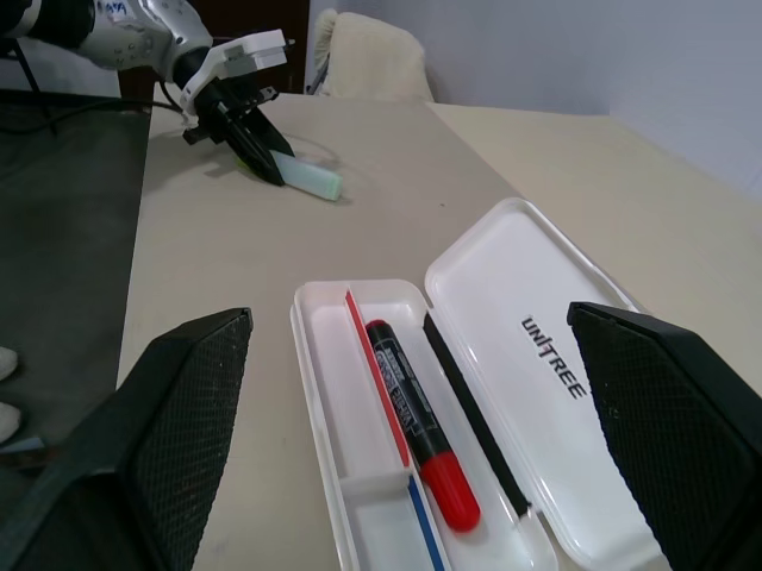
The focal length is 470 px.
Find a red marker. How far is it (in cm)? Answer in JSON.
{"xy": [443, 476], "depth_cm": 21.2}
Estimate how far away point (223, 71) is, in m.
0.386
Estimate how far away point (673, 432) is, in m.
0.068
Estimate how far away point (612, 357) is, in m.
0.086
